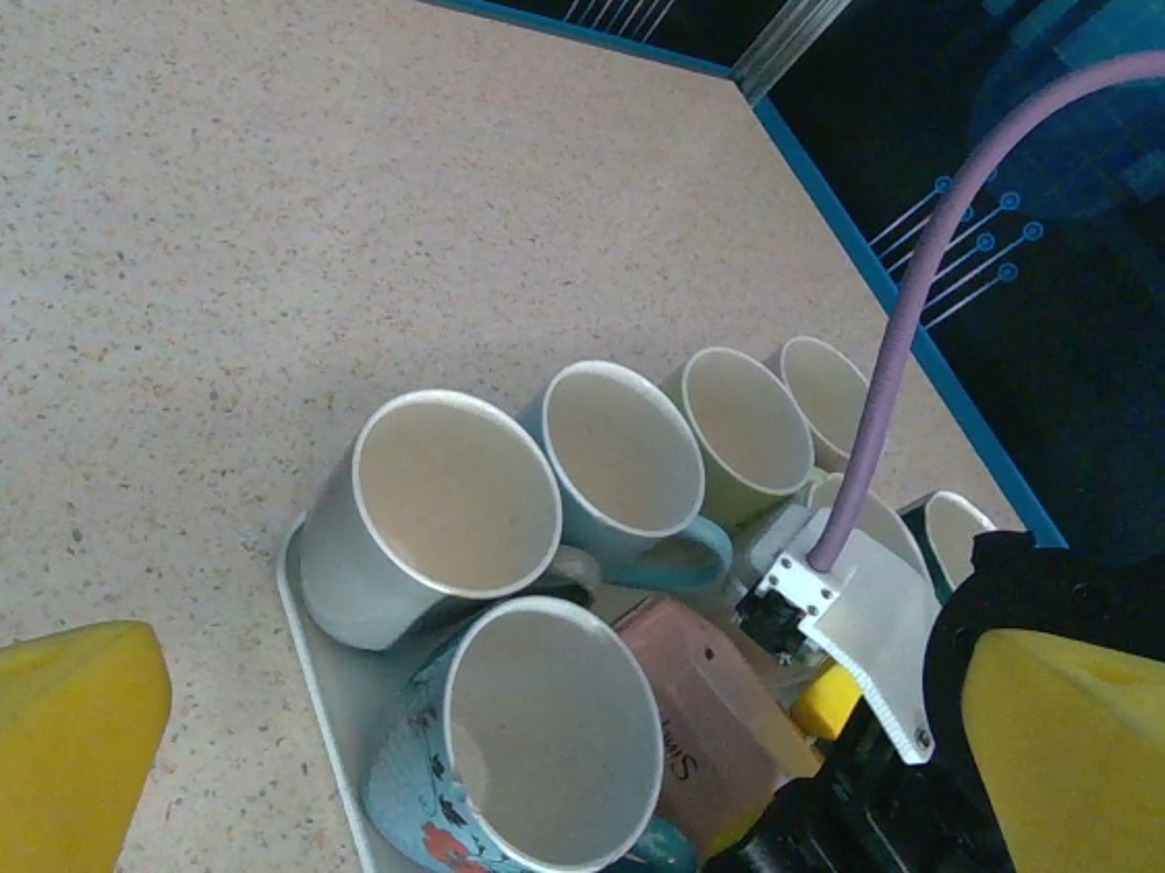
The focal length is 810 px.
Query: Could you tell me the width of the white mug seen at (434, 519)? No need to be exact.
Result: 10cm
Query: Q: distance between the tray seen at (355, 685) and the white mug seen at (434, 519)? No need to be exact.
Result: 8cm
